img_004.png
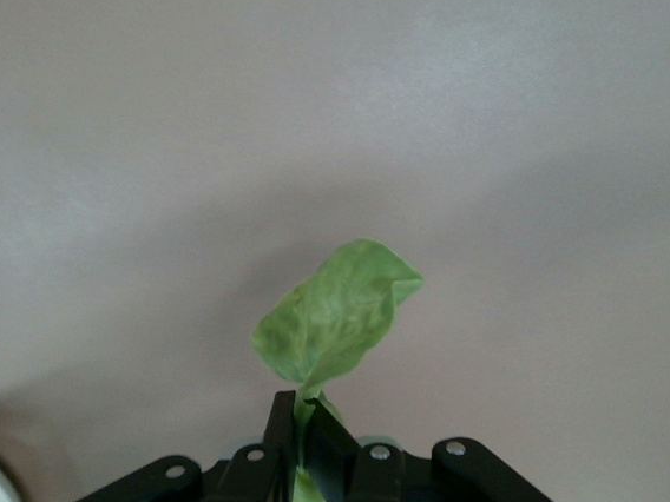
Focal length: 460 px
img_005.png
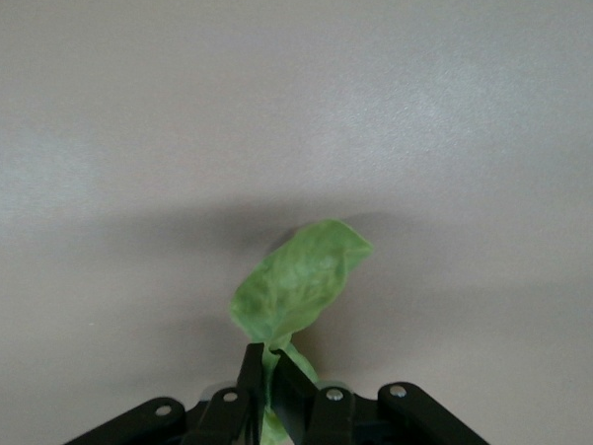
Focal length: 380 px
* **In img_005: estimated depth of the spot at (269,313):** 16.0 cm
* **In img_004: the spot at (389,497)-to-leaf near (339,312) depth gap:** 8.3 cm
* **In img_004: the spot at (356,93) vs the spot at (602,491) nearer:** the spot at (356,93)
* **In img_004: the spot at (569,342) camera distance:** 37.4 cm
